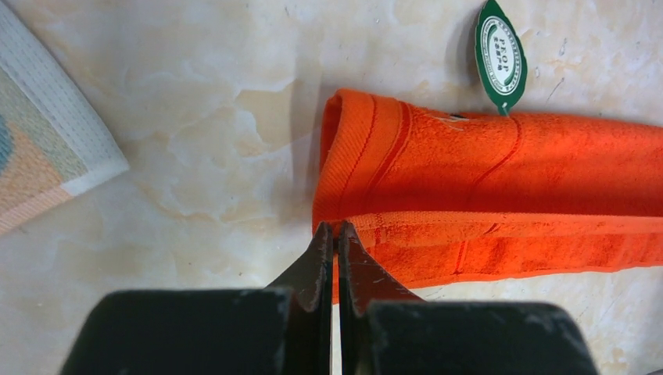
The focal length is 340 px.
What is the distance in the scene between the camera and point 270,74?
0.15 m

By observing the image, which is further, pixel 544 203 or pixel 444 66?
pixel 544 203

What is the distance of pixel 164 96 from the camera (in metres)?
0.14

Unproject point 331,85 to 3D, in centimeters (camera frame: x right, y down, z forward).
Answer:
(-0.3, -4.9, 16.3)

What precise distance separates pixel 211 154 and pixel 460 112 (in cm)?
13.8

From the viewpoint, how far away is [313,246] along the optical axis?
0.371 ft

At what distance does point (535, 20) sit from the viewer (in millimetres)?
200

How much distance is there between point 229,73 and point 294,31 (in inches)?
1.36

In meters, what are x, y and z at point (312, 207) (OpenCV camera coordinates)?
(-0.013, 0.010, 0.175)

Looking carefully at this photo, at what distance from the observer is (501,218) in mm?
197

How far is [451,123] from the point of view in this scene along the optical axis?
0.573 ft

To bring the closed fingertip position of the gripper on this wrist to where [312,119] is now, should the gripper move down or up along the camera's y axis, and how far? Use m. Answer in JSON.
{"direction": "up", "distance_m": 0.052}

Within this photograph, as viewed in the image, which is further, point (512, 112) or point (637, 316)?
point (637, 316)

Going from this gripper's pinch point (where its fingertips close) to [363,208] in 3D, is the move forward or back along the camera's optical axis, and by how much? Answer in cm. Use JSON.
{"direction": "forward", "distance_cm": 2.3}

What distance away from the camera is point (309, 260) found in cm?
9.9

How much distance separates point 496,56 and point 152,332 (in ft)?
0.68

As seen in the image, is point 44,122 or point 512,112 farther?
point 512,112

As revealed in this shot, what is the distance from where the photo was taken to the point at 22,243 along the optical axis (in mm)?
131

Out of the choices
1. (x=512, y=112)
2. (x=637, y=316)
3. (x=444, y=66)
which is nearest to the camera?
(x=444, y=66)

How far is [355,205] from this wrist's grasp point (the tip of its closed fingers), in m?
0.02

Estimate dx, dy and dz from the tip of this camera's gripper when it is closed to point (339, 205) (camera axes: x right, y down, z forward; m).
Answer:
(0.001, -0.010, 0.016)

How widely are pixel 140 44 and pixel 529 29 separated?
0.684ft

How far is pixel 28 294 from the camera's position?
136 millimetres

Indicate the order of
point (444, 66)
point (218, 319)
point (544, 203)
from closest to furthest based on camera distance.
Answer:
point (218, 319) → point (444, 66) → point (544, 203)

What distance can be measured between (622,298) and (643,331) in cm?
7.9

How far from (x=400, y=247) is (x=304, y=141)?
0.257ft

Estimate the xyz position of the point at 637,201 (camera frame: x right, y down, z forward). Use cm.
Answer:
(24.2, 1.1, 26.9)
